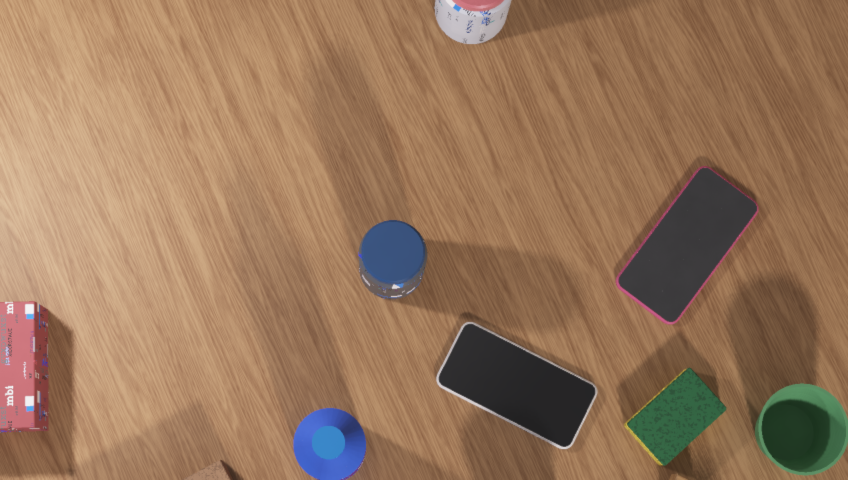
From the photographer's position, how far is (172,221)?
175.3 cm

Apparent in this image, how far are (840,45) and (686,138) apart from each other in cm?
19.2

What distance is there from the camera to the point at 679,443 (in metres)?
1.709

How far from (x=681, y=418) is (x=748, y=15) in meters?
0.430

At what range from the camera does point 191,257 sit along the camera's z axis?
1.748 meters

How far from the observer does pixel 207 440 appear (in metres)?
1.721

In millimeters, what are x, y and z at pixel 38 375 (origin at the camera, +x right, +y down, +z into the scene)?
(-373, 131, 1673)

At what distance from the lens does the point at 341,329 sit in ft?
5.714

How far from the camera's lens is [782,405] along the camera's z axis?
5.710 feet

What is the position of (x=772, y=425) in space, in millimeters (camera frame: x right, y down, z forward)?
(350, 186, 1737)

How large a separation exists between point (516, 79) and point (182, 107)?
34.5cm

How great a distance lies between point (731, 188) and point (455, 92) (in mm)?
299

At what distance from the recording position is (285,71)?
1780mm

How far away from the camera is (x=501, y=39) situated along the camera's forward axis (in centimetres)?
179.2
